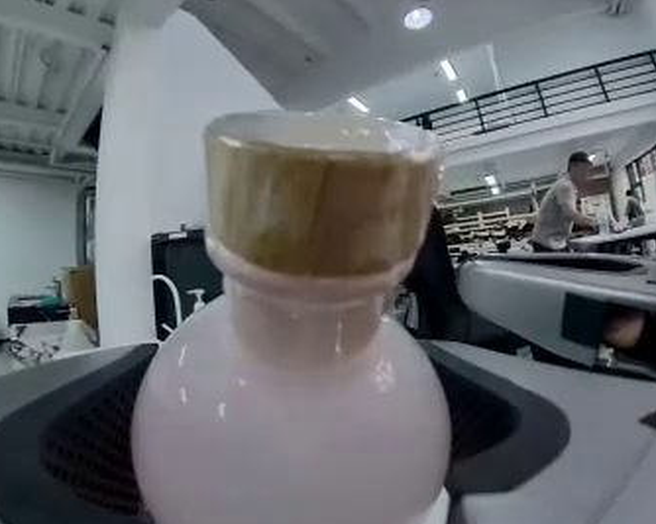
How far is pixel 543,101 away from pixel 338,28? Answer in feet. 15.4
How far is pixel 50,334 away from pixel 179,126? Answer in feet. 6.8
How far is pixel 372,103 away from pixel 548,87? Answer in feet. 14.2
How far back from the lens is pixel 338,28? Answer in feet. 18.2
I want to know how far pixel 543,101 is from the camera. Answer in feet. 15.4
